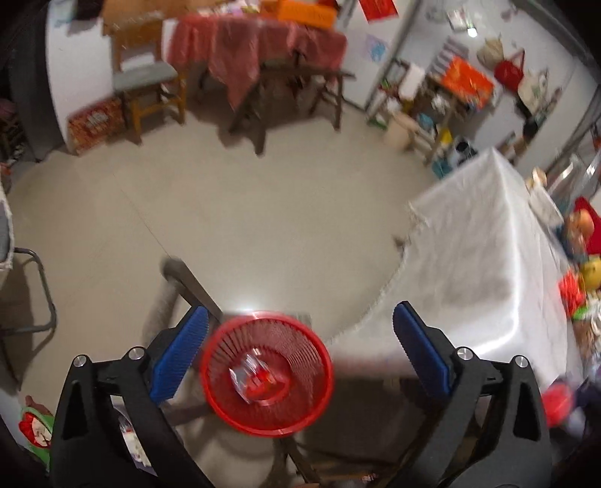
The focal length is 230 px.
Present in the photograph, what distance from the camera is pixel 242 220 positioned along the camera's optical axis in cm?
99.1

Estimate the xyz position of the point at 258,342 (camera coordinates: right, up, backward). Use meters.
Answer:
(-0.086, -0.206, -0.427)

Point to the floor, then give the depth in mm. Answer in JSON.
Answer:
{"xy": [262, 225], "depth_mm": 1005}

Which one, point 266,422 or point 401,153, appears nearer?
point 266,422

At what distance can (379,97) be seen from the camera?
6.308 feet

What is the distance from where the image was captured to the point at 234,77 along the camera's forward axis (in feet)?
3.01

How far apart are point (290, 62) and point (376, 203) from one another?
3.603 feet

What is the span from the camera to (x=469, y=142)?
1.77 metres

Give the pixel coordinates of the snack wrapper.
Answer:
(255, 377)

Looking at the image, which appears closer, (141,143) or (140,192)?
(140,192)

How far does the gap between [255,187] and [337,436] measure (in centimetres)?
114.3

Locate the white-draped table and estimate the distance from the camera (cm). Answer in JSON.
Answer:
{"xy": [480, 270], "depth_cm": 21.8}

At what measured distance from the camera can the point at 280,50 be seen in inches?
35.33

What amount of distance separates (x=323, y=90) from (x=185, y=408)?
6.584 feet

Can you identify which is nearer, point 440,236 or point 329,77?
point 440,236

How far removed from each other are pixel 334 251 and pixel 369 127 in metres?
1.51

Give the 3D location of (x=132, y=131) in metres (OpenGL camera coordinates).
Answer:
(-1.181, 0.762, -1.165)

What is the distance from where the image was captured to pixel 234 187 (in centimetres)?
108.8

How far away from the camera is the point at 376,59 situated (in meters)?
1.67

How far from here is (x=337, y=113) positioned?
1.61 meters
